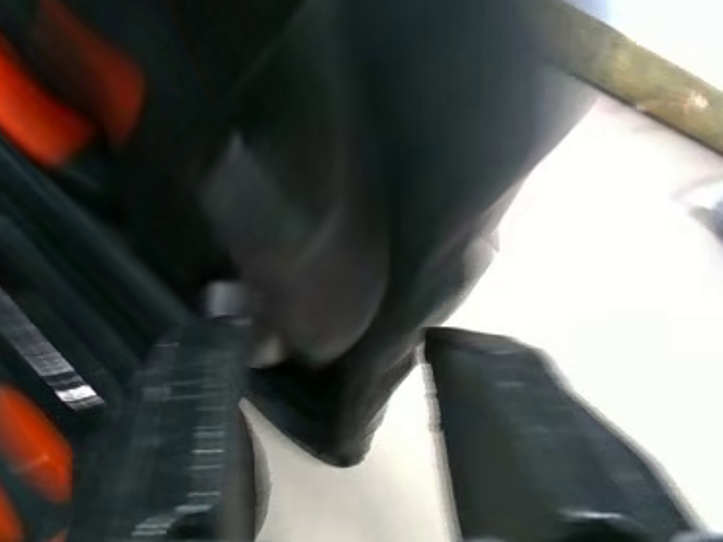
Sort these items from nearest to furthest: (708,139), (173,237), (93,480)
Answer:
(93,480), (173,237), (708,139)

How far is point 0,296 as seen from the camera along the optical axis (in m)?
0.159

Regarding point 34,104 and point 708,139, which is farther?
point 708,139

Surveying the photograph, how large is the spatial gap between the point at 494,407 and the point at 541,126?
5.1 centimetres

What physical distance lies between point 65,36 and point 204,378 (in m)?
0.102

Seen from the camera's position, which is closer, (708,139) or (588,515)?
(588,515)

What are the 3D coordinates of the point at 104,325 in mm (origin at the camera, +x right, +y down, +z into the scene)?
(-55, 12, 162)

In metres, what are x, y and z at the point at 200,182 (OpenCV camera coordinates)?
(-0.031, -0.017, 0.146)

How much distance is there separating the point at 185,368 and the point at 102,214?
9.6cm

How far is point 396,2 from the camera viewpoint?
0.363 feet

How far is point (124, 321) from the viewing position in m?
0.163

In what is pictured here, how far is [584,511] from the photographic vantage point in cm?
6.9

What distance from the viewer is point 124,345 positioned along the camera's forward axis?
0.524ft

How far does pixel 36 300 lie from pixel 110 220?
0.083 feet

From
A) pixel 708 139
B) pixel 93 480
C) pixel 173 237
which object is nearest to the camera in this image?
pixel 93 480

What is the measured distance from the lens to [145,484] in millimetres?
66

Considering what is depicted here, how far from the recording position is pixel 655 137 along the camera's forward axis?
51.3 cm

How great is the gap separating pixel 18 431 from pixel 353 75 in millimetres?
89

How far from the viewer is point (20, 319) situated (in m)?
0.157

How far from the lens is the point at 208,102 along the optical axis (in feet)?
0.449

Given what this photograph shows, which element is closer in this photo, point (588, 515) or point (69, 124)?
point (588, 515)

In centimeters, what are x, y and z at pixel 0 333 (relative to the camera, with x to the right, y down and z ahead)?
(-7.4, 1.3, 15.2)

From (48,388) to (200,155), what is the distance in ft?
0.181
